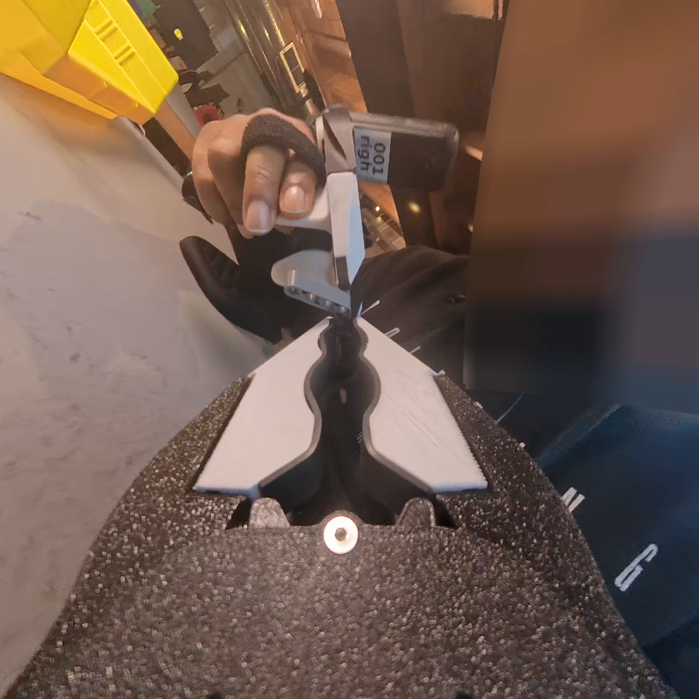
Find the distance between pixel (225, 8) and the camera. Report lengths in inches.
158.7
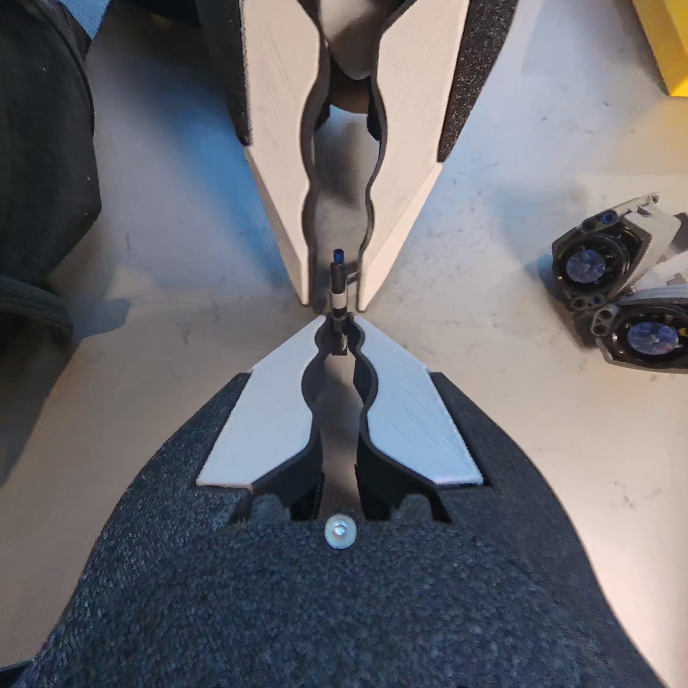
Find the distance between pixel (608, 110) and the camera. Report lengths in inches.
8.1
